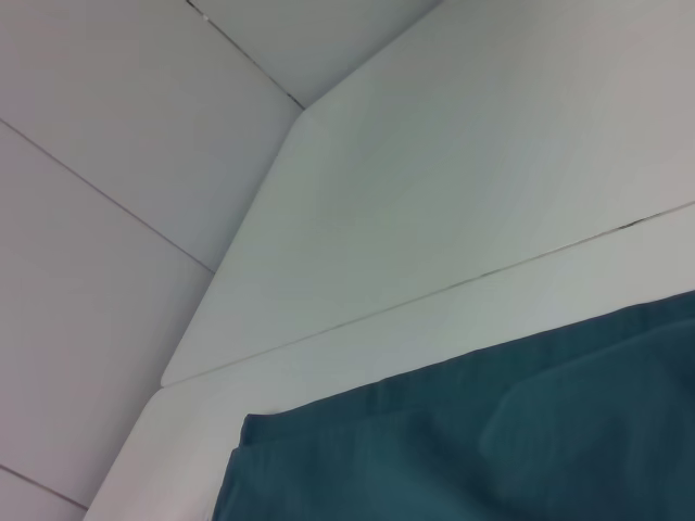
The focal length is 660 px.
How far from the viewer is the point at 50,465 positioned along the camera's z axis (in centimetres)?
84.6

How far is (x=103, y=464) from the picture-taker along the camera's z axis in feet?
2.909

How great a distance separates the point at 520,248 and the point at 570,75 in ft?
0.616

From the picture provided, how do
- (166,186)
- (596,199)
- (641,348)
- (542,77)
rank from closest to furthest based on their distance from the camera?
(641,348) < (596,199) < (542,77) < (166,186)

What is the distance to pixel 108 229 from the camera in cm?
95.5

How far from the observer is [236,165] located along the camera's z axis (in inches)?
43.75

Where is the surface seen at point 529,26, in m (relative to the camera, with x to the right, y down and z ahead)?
(0.182, -0.247, 0.690)

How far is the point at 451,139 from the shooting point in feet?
2.195

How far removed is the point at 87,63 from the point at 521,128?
2.248ft

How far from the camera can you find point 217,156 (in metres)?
1.089

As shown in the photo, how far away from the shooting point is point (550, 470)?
34.1cm

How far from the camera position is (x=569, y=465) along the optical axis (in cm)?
33.5

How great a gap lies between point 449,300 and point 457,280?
19 mm

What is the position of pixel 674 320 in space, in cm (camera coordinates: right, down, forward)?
(16.3, 2.9, 33.8)

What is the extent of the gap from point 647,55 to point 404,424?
32.8 cm

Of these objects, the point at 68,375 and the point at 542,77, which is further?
the point at 68,375

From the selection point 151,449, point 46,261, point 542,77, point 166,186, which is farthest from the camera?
point 166,186

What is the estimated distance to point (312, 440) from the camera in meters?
0.525

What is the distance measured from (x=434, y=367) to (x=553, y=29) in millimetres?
375

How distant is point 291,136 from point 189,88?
19.1 cm

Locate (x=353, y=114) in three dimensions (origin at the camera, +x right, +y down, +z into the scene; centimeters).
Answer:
(-0.1, -21.9, 96.8)

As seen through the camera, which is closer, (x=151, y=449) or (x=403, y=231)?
(x=403, y=231)

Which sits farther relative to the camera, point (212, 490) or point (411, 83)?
point (411, 83)
